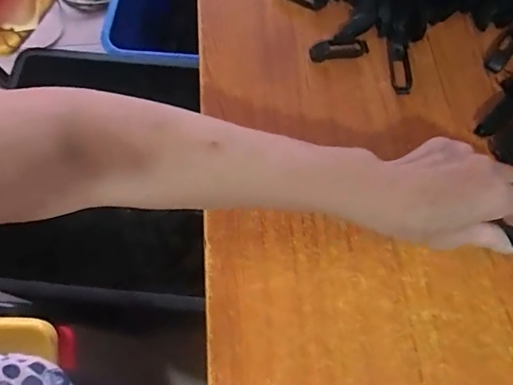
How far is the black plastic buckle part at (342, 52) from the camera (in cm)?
45.4
